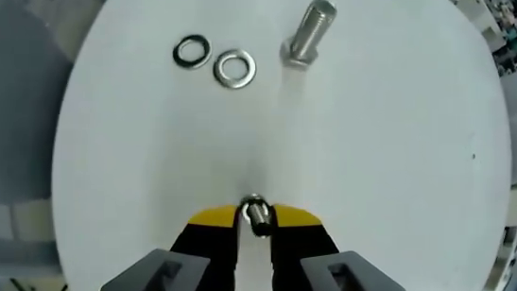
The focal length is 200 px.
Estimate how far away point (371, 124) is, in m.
0.16
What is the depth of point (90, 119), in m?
0.14
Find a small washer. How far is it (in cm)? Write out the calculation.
Pixel: (233, 83)
Edge pixels: (214, 68), (255, 68)
Apparent size = 255 - 214 = 41 px
Actual size ≈ 3.4 cm
Distance = focal length · actual size / apparent size = 200 · 3.4 / 41 = 16.6 cm
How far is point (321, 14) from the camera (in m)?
0.11
